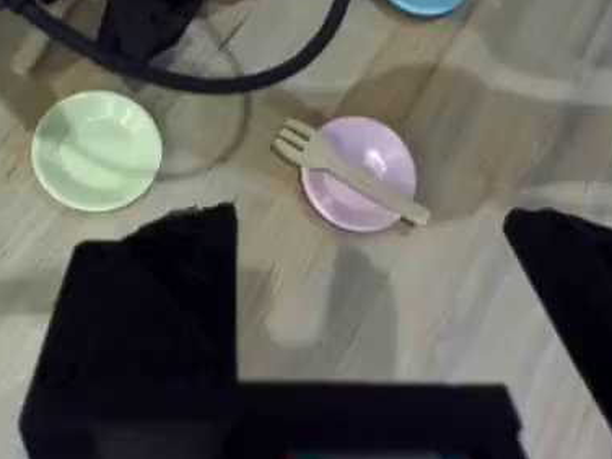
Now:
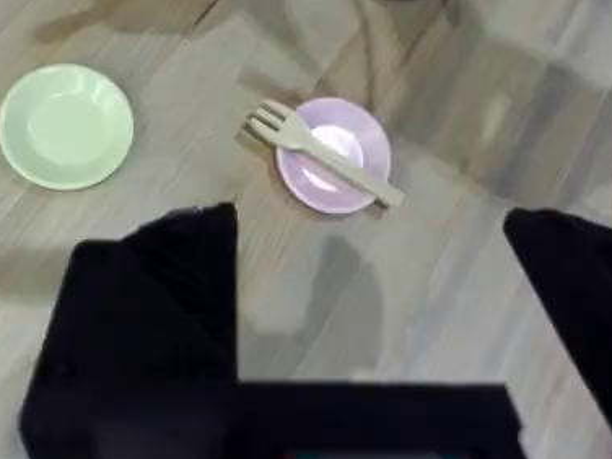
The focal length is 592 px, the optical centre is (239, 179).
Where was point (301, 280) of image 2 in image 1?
[329, 298]
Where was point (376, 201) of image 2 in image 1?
[402, 218]
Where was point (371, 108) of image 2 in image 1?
[395, 126]
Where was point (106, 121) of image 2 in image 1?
[135, 144]
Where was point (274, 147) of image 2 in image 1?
[299, 167]
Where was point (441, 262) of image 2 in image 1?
[470, 279]
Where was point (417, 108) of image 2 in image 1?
[441, 125]
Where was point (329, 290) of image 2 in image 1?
[357, 308]
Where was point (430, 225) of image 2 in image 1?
[457, 242]
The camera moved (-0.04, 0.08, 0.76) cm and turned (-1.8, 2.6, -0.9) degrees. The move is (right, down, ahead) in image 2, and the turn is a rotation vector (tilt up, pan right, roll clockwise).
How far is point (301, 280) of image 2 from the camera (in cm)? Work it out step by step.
Match in image 1: (329, 298)
Lens distortion: small
Without the rotation = (329, 298) rotated by (1.8, -2.6, 0.9) degrees = (300, 279)
Parallax in x = 300 - 301 = -1 px, too small to triangulate
Estimated depth ~ 37.9 cm
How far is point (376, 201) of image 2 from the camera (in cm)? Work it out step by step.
Match in image 1: (402, 218)
Lens distortion: small
Without the rotation = (402, 218) rotated by (1.8, -2.6, 0.9) degrees = (373, 201)
Parallax in x = 373 - 376 = -3 px, too small to triangulate
Estimated depth ~ 40.1 cm
